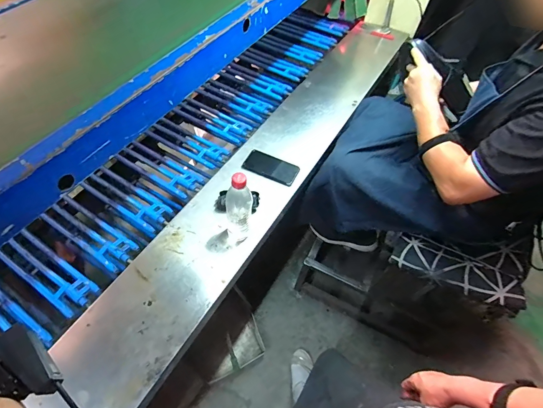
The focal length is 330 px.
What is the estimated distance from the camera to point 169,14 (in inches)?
50.29

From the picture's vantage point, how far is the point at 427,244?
989mm

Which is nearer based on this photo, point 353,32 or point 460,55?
point 353,32

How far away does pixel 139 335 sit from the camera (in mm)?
678

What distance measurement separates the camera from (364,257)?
53.16 inches

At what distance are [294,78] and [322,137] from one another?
40.1 centimetres

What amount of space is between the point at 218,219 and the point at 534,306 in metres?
1.562

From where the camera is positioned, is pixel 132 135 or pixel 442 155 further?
pixel 442 155

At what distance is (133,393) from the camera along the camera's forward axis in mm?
617

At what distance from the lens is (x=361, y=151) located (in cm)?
100.5

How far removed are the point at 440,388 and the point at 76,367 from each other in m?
0.662

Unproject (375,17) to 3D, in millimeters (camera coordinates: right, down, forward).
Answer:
(467, -850, 1559)

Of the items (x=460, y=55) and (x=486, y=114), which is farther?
(x=460, y=55)

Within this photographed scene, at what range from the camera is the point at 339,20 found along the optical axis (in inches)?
63.87

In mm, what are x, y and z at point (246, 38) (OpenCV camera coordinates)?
(-58, -367, 727)

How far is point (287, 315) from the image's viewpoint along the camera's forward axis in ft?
4.657

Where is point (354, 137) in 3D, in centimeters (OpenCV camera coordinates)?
(28.2, -23.0, 117.4)

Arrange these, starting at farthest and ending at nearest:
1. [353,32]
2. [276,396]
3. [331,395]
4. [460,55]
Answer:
[460,55] → [353,32] → [276,396] → [331,395]

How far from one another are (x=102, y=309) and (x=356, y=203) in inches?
28.80

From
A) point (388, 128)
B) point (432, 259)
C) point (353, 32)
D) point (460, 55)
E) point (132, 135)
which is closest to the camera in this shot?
point (132, 135)

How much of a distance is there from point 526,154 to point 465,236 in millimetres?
357

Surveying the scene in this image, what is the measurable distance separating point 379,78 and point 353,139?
0.354 meters

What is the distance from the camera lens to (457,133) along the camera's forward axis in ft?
2.657
